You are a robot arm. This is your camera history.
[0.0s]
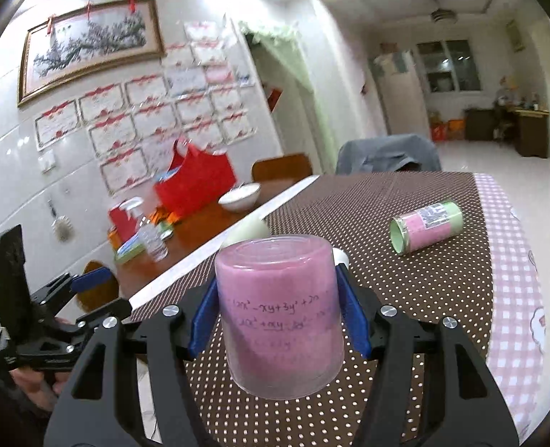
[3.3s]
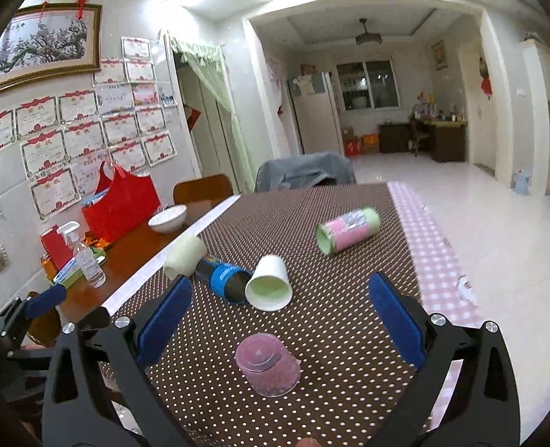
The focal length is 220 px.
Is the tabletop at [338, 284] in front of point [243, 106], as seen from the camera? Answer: yep
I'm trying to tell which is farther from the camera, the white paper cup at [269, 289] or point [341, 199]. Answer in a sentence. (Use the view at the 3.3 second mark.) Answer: Of the white paper cup at [269, 289] and point [341, 199], the one with the larger depth is point [341, 199].
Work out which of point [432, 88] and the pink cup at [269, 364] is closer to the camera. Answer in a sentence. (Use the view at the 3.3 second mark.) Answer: Between point [432, 88] and the pink cup at [269, 364], the one more in the foreground is the pink cup at [269, 364].
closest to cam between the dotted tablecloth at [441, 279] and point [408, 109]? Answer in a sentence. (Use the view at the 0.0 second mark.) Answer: Measured from the camera, the closer of the dotted tablecloth at [441, 279] and point [408, 109] is the dotted tablecloth at [441, 279].
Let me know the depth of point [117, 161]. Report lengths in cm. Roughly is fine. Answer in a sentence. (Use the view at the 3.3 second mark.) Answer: The distance from the camera to point [117, 161] is 101 cm.
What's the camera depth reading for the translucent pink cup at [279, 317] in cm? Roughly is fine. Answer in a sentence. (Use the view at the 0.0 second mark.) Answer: From where the picture was taken, the translucent pink cup at [279, 317] is about 8 cm away.
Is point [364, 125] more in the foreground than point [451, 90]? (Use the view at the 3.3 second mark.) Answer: nope
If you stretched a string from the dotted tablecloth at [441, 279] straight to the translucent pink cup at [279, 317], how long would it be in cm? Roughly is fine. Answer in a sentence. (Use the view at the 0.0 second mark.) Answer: Going straight from the dotted tablecloth at [441, 279] to the translucent pink cup at [279, 317] covers 30 cm.
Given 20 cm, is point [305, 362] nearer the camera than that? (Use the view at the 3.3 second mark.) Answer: nope
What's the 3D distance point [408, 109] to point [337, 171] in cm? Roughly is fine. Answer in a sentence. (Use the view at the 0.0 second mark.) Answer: A straight line from point [408, 109] to point [337, 171] would be 293 cm long.
